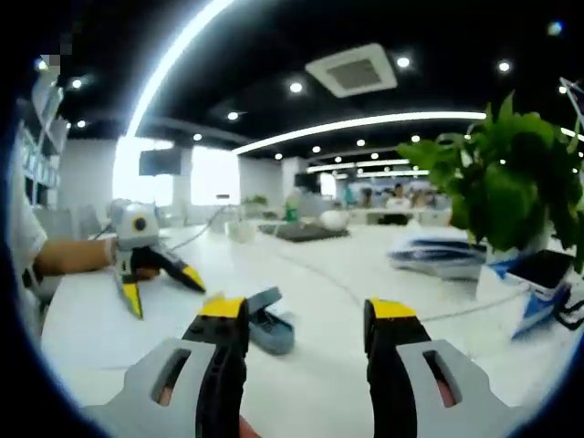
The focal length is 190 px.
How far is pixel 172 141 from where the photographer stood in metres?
3.78

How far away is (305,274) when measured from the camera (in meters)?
0.33

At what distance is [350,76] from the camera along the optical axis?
2074mm

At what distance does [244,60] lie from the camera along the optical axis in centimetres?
194.6

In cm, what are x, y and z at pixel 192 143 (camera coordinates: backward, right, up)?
(-427.6, -286.6, 180.7)

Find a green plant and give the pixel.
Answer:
[502, 182]

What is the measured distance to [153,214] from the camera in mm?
233

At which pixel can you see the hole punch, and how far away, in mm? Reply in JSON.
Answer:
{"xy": [270, 321], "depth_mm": 156}

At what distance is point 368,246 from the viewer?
524 millimetres

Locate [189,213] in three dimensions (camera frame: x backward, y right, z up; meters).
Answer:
(-4.084, -2.702, -0.034)

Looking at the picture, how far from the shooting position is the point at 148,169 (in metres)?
1.72

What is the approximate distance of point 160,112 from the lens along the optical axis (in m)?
2.78

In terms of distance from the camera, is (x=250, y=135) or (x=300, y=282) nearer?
(x=300, y=282)

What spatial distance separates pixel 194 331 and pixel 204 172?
5266mm

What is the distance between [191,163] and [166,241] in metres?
4.55

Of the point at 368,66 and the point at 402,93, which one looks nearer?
the point at 368,66

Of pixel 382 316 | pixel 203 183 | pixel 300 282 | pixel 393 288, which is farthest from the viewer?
pixel 203 183

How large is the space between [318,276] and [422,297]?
179 millimetres

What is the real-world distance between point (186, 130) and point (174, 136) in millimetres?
592
